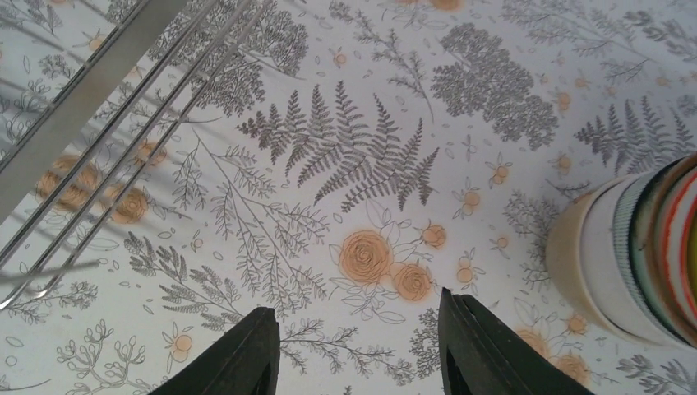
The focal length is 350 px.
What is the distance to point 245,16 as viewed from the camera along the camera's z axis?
0.921ft

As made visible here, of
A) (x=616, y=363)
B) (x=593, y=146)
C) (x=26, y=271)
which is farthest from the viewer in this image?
(x=593, y=146)

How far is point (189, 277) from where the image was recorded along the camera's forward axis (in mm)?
244

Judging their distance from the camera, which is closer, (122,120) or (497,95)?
(122,120)

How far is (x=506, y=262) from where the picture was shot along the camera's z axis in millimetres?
282

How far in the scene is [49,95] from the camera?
0.816 feet

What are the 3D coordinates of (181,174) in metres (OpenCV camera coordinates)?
(-0.122, -0.019, 0.254)

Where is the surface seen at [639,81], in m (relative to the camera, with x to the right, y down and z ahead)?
(0.274, -0.113, 0.330)

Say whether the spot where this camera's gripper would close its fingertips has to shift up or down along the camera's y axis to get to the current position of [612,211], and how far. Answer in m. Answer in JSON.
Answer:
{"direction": "up", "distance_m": 0.027}

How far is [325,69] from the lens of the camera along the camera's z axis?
0.28m

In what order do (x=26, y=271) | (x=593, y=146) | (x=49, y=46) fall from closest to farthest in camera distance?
(x=26, y=271)
(x=49, y=46)
(x=593, y=146)

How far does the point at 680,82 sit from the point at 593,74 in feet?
0.31

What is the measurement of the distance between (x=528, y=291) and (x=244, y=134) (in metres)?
0.25

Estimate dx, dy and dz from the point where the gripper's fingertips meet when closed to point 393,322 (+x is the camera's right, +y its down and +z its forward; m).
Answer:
(0.030, 0.056, 0.165)

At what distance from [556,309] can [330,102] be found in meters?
0.24

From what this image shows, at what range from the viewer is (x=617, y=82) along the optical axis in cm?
32.6

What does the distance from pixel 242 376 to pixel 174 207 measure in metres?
0.21

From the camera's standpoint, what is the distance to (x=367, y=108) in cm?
28.4

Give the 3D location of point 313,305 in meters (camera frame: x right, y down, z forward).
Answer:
(-0.026, 0.076, 0.254)

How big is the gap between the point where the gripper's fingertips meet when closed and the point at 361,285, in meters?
0.17

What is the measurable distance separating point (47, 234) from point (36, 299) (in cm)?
4.2

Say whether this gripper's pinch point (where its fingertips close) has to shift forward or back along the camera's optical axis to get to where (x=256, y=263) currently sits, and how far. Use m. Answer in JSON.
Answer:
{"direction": "forward", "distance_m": 0.157}

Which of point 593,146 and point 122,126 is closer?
point 122,126

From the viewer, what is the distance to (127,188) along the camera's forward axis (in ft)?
0.81

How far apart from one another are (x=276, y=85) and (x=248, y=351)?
9.53 inches

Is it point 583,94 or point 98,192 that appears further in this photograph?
point 583,94

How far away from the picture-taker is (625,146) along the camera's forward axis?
0.32 m
